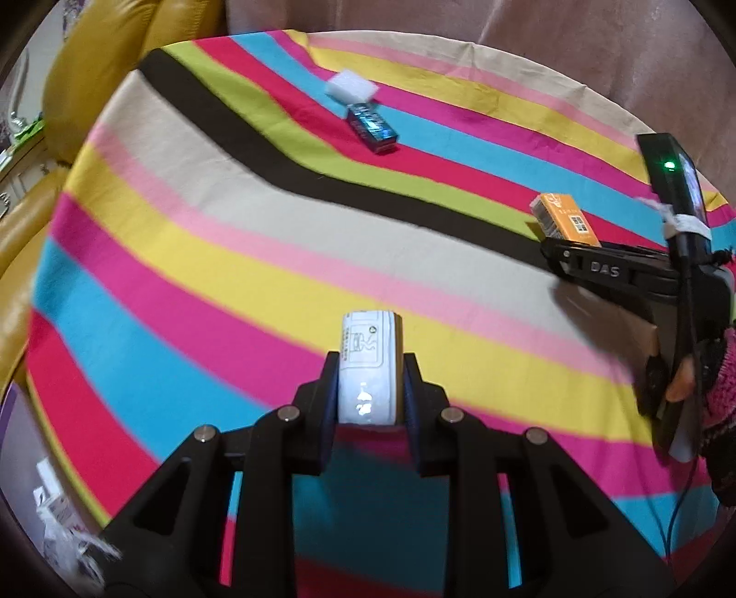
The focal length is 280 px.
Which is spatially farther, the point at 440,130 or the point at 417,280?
the point at 440,130

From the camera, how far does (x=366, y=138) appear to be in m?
0.296

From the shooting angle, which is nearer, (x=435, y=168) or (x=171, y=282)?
(x=171, y=282)

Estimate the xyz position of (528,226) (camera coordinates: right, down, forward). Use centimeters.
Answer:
(14.9, -6.3, 23.5)

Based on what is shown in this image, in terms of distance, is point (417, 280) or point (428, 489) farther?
point (417, 280)

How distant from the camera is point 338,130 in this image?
0.297m

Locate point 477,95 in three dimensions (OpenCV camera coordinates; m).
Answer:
(0.150, -0.278, 0.309)

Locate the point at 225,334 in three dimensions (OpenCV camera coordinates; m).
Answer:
(-0.088, 0.025, 0.155)

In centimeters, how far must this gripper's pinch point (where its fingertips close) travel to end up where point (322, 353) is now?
3.5

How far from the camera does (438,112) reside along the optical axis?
33.3cm

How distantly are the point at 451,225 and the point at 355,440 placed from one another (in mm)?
179

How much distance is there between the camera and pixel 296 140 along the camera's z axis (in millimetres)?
266

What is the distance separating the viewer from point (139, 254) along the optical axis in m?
0.183

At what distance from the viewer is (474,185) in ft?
0.891

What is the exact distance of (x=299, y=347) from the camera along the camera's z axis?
154 millimetres

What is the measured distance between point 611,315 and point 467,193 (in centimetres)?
18.2

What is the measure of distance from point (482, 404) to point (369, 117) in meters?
0.315

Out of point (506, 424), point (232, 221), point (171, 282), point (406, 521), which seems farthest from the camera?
point (232, 221)

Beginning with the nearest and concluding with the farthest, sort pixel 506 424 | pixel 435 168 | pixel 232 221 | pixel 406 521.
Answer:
1. pixel 406 521
2. pixel 506 424
3. pixel 232 221
4. pixel 435 168

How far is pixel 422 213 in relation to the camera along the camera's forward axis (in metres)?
0.233

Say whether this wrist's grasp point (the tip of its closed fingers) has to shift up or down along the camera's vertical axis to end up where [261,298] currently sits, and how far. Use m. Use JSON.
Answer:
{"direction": "up", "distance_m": 0.031}

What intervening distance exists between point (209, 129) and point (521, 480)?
0.329 metres

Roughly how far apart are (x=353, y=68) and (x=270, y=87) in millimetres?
165

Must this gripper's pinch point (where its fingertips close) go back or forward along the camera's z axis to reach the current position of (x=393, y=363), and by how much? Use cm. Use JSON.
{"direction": "back", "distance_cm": 2.7}

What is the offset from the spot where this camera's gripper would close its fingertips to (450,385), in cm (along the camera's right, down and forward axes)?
(4.4, 1.6, 1.6)

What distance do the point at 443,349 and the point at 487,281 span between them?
0.220 feet

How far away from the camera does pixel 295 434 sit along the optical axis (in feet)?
0.230
